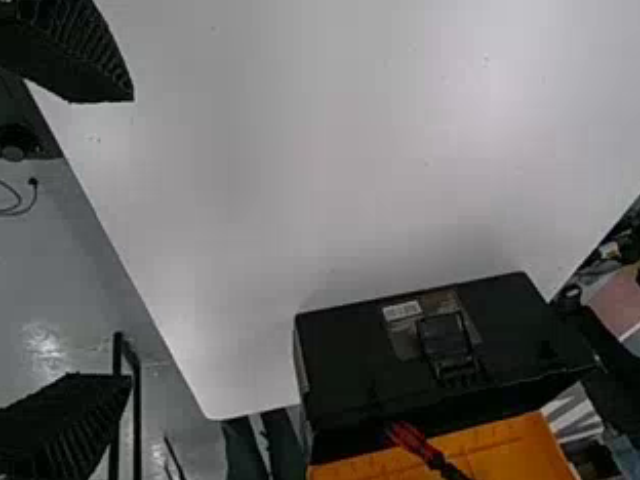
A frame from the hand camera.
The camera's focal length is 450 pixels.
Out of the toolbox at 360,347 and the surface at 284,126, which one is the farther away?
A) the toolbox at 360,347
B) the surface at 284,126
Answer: A
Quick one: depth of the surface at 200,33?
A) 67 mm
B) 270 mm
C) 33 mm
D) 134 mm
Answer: B
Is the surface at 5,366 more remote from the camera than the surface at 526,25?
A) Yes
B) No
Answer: A
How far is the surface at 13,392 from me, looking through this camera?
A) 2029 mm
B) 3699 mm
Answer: A
